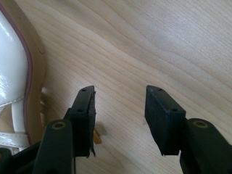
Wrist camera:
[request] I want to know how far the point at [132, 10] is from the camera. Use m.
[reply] about 0.155 m
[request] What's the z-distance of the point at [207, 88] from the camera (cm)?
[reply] about 16.0 cm
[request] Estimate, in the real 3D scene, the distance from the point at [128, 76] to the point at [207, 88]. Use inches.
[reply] about 3.1 in
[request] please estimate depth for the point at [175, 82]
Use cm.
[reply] about 16.0 cm
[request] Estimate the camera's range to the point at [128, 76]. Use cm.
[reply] about 16.1 cm
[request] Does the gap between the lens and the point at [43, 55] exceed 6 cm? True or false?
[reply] true
